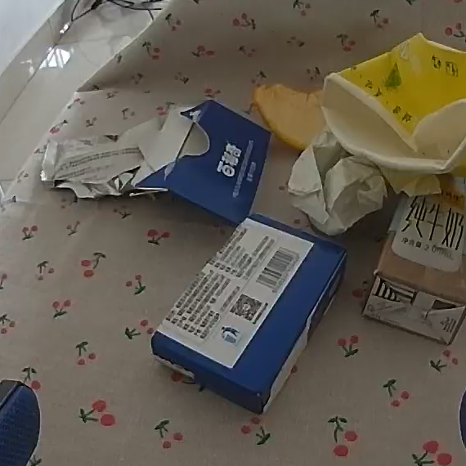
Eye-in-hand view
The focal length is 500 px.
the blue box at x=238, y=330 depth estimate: 21.7 cm
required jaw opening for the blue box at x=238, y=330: 6.0 cm
